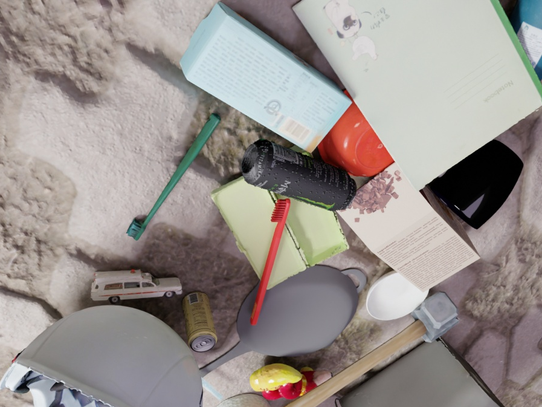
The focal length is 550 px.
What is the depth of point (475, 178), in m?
0.68
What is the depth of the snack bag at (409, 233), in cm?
73.6
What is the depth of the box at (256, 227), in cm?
71.9
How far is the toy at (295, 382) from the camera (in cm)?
89.8
